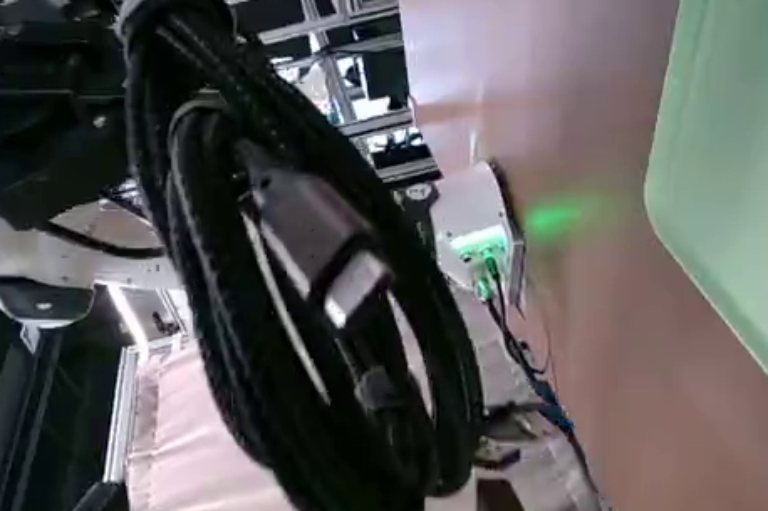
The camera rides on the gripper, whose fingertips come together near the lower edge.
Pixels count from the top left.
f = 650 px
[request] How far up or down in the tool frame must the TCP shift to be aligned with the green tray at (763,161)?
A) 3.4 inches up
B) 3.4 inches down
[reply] A
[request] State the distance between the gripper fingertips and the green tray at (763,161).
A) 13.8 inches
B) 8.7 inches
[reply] A
